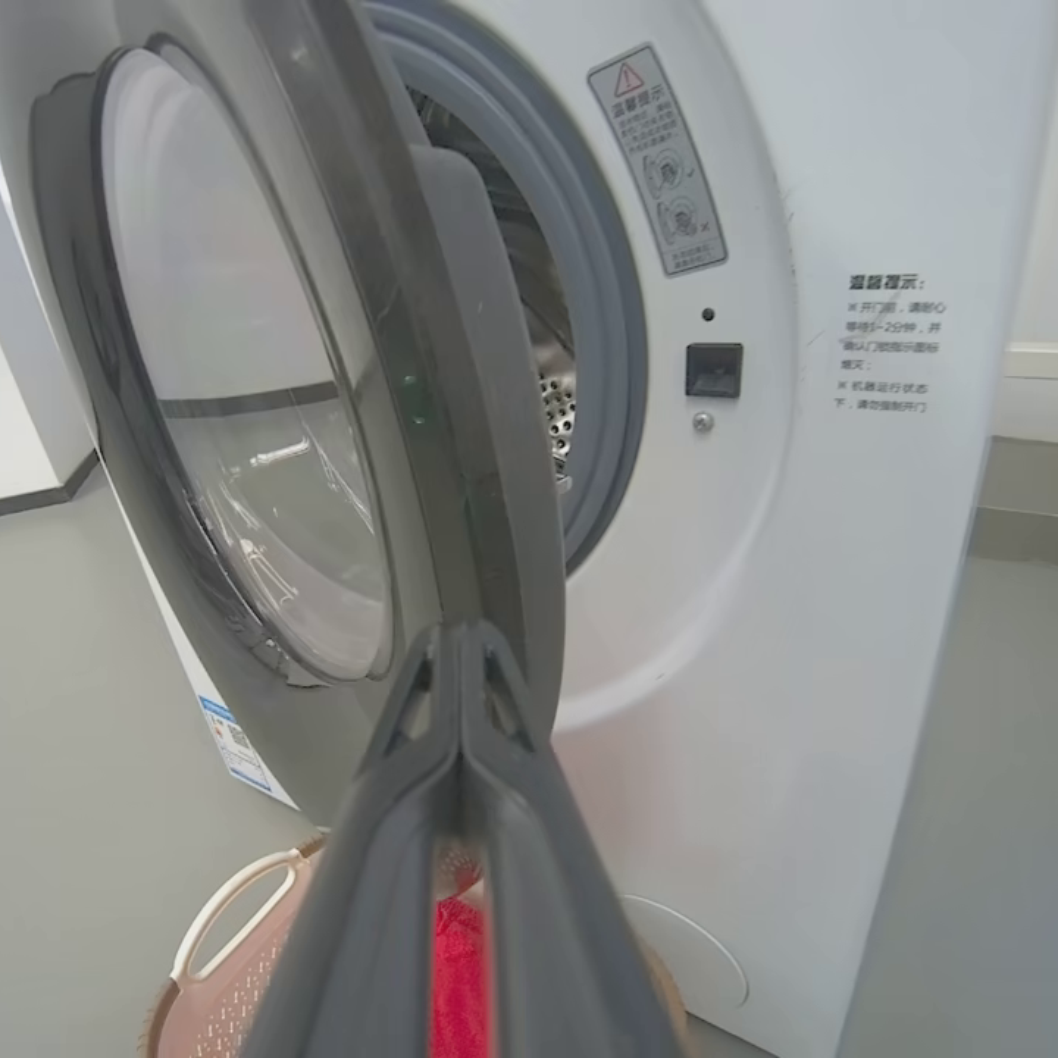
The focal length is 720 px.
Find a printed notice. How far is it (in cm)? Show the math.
Location: (629, 83)
Edge pixels: (619, 57), (703, 266)
Size in the image = sqrt((703 - 619)**2 + (266 - 57)**2) = 225 px
Real size ~ 7.9 cm
Distance = focal length * real size / size in the image = 720 * 7.9 / 225 = 25.3 cm
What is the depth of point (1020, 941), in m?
0.485
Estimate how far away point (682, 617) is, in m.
0.335
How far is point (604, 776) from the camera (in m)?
0.397
